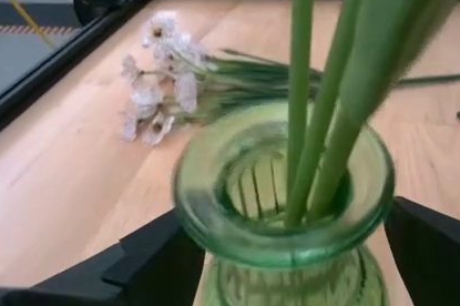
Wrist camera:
Which gripper-frame move puts the fingers right at the green vase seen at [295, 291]? (Unit: millimeters)
=> left 1, down 14, back 16
What's the depth of the long green stem seen at [299, 99] in this frame? (Unit: millimeters) Just the number.
=> 83
Per the end effector's camera, does it need to go up or down to point at the long green stem seen at [299, 99]?
=> up
